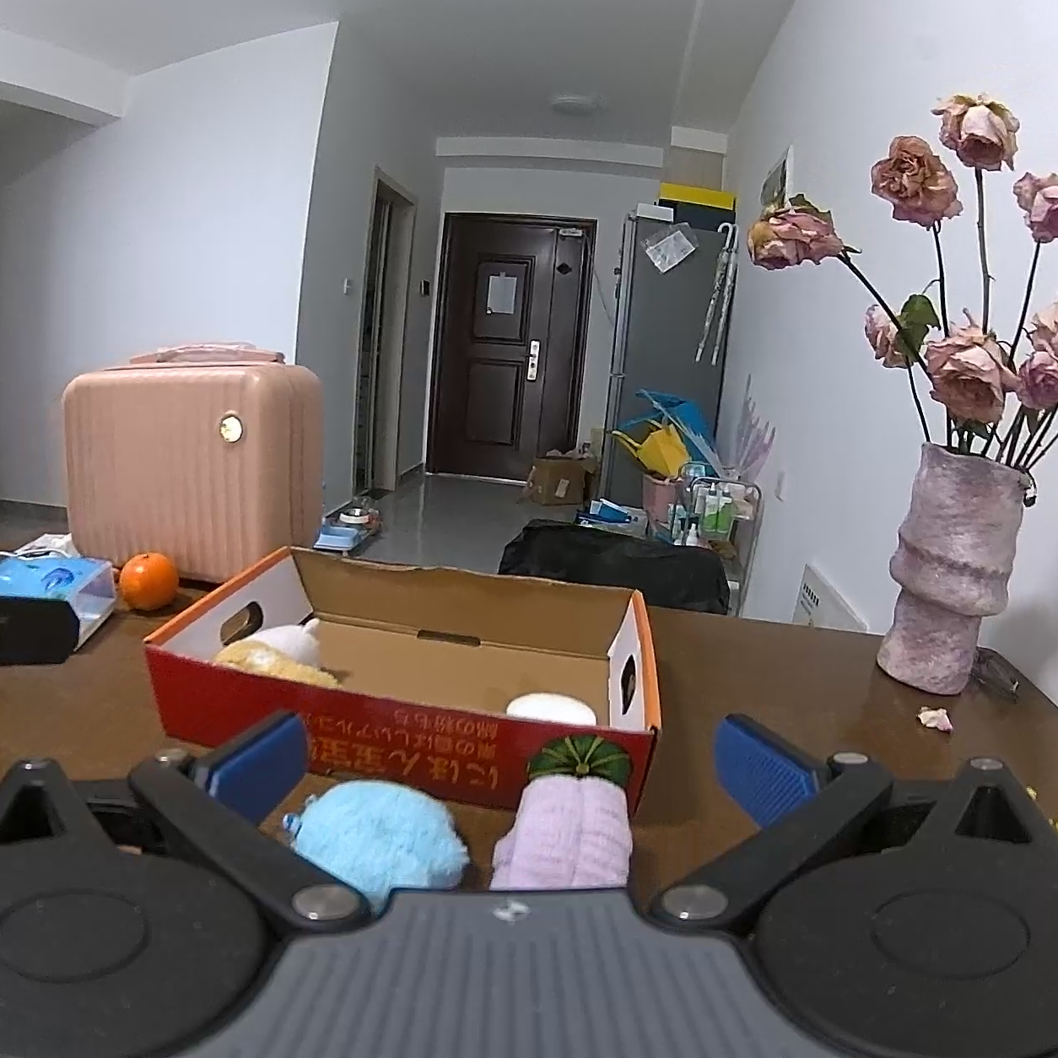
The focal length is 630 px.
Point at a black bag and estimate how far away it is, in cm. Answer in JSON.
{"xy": [672, 575], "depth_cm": 127.4}
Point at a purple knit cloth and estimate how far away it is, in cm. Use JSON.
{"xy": [569, 839], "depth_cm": 26.1}
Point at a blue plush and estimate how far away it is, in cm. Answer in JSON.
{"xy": [377, 834], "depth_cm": 27.8}
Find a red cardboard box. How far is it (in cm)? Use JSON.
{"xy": [429, 652], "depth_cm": 54.2}
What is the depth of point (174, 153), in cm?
231.8
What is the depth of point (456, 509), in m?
4.07
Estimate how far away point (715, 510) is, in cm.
191.4
